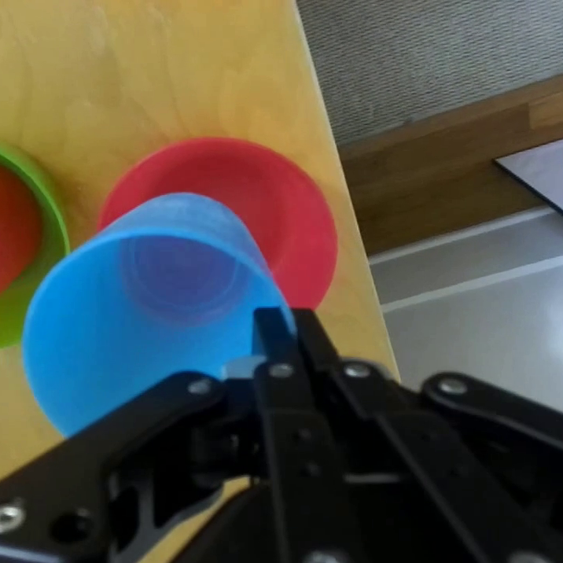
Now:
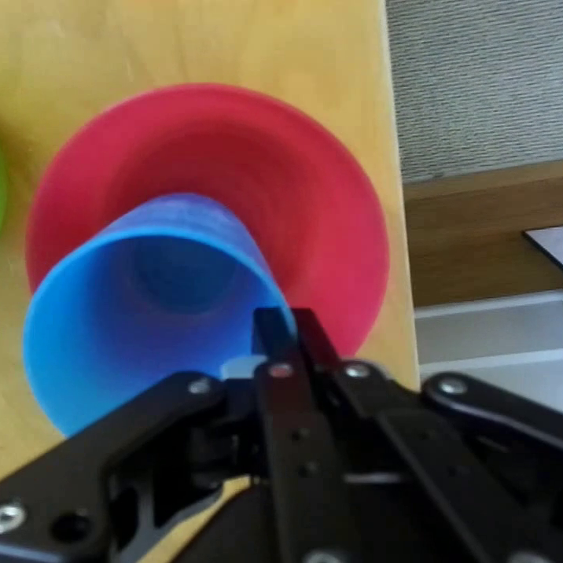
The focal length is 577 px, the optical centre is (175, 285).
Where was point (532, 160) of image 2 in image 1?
[492, 93]
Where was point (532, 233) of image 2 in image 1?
[501, 160]
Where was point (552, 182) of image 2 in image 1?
[513, 110]
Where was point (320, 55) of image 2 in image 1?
[272, 94]
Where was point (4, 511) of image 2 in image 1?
on the gripper
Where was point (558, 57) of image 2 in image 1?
out of view
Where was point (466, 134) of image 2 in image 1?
[428, 79]
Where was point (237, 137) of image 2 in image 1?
[224, 160]
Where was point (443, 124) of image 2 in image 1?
[405, 73]
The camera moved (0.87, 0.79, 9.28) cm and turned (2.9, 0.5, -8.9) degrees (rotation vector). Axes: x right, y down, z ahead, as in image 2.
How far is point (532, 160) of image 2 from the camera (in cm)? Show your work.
Match in image 1: (492, 93)
Lens distortion: small
Corrected for the turn = (492, 93) rotated by (-2.9, -0.5, 8.9) degrees = (505, 175)
Parallax in x = 505 - 532 = -27 px
Pixels from centre = 505 - 175 = 330 px
Depth = (focal length * move right - pixels from centre * move ahead) / parallax = (577 * 0.87 - 330 * 9.28) / (-27) = (501.99 - 3062.4) / (-27) = -2560.41 / (-27) = 94.8 cm
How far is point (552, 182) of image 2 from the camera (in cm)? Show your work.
Match in image 1: (513, 110)
Lens distortion: small
Corrected for the turn = (513, 110) rotated by (-2.9, -0.5, 8.9) degrees = (523, 195)
Parallax in x = 523 - 552 = -29 px
Pixels from centre = 523 - 175 = 348 px
Depth = (focal length * move right - pixels from centre * move ahead) / parallax = (577 * 0.87 - 348 * 9.28) / (-29) = (501.99 - 3229.44) / (-29) = -2727.45 / (-29) = 94.0 cm
